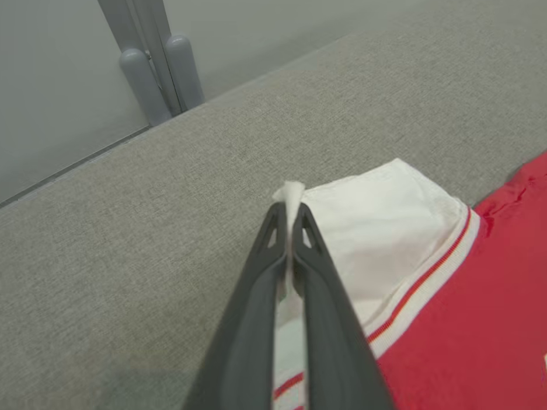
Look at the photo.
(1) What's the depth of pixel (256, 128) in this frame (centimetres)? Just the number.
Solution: 22
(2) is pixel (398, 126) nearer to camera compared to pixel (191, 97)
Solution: Yes.
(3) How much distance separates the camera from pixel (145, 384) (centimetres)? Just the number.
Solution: 14
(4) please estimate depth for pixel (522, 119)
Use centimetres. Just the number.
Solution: 24
